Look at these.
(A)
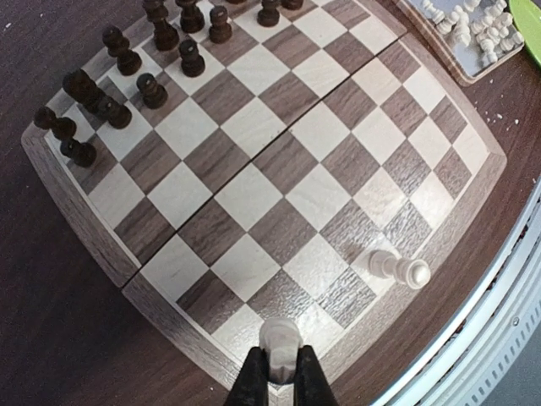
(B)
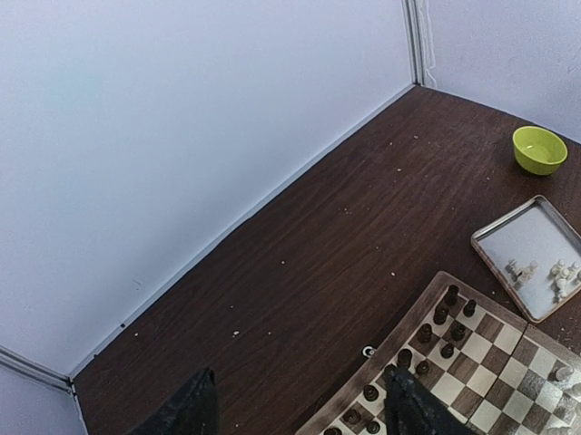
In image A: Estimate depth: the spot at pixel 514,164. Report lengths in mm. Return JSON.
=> {"value_mm": 224}
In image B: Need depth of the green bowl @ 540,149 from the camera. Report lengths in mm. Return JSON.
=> {"value_mm": 461}
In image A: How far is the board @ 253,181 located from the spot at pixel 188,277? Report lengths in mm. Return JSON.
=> {"value_mm": 69}
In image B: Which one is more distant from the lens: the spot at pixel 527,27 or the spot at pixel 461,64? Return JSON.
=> {"value": "spot at pixel 461,64"}
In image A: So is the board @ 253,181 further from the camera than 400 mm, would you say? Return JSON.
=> {"value": false}
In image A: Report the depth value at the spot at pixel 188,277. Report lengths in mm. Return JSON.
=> {"value_mm": 160}
